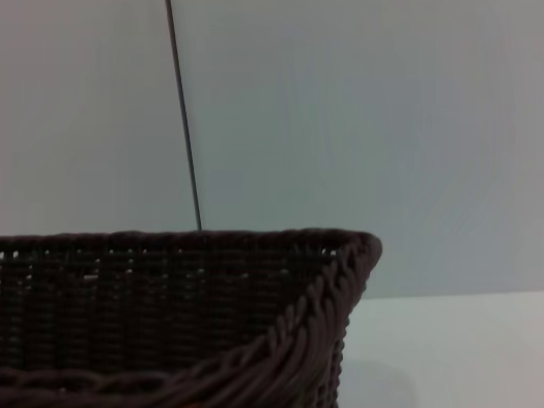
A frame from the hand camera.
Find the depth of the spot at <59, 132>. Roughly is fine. 54 centimeters
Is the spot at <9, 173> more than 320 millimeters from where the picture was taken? yes
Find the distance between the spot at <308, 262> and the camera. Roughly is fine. 37 centimeters
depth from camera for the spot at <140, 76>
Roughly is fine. 51 centimeters
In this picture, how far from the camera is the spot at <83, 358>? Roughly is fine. 42 centimeters
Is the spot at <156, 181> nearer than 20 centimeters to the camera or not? no
